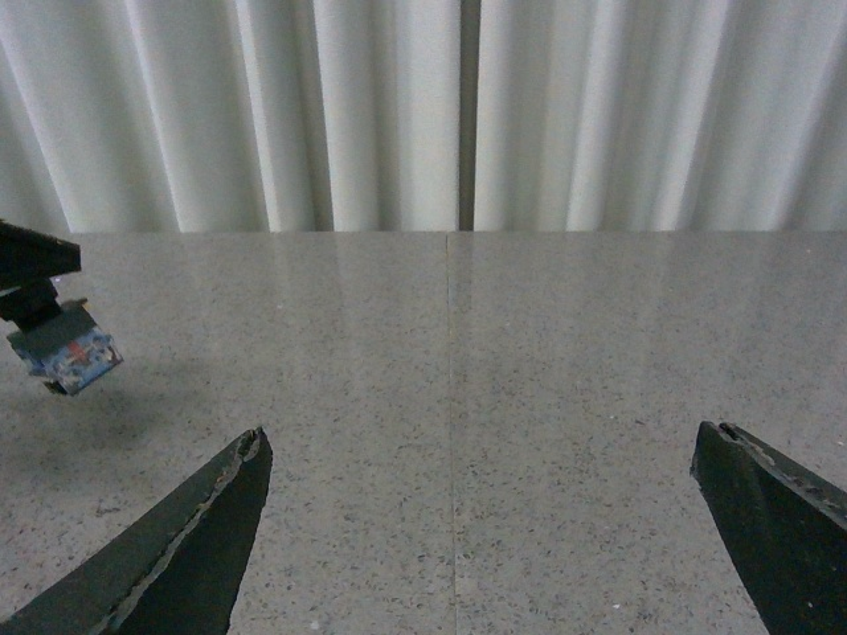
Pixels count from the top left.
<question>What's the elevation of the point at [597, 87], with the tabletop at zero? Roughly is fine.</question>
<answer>0.16 m.</answer>
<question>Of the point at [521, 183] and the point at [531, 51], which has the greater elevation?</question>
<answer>The point at [531, 51].</answer>
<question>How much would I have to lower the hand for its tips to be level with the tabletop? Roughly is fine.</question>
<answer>0.16 m.</answer>
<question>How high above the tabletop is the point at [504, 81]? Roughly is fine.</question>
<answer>0.17 m.</answer>
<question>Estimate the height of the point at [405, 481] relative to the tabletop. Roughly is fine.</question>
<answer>0.00 m.</answer>
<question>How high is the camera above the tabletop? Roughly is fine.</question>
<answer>0.23 m.</answer>
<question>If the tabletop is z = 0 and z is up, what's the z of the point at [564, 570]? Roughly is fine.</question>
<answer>0.00 m.</answer>
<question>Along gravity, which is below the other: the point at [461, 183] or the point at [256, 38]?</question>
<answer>The point at [461, 183].</answer>
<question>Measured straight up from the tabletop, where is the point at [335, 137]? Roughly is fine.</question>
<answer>0.11 m.</answer>
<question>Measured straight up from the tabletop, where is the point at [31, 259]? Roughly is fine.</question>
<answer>0.13 m.</answer>
